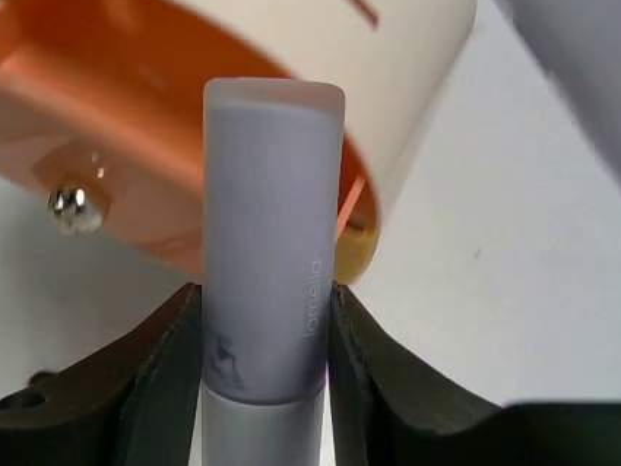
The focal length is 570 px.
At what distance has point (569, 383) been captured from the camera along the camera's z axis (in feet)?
1.464

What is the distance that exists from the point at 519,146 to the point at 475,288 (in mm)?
161

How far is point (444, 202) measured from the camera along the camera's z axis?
50.2 centimetres

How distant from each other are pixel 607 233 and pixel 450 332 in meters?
0.190

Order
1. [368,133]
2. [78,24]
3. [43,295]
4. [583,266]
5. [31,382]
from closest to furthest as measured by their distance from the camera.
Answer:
[368,133], [78,24], [31,382], [43,295], [583,266]

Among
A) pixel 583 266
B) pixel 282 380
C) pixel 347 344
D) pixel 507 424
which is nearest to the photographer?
pixel 507 424

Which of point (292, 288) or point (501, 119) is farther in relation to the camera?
point (501, 119)

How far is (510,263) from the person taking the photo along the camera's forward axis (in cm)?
48.6

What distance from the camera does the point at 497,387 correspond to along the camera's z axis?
43.4cm

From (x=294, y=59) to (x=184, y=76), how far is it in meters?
0.058

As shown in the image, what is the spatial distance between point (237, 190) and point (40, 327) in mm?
333

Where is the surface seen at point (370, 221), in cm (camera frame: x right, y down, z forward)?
(2.7, -0.5, 26.4)

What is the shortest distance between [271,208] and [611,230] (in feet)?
1.609

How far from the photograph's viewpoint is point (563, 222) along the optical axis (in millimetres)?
515

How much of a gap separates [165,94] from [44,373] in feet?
0.747

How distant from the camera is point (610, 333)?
0.473 meters

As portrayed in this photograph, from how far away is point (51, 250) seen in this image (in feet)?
1.376

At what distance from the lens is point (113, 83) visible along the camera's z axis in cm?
26.6

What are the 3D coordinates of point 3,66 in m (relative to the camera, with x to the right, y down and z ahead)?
(-0.146, -0.079, 0.266)

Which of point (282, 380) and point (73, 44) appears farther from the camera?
point (73, 44)

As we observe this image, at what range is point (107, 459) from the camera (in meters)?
0.068

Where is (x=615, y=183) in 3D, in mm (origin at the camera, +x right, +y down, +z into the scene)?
(290, -47, 550)
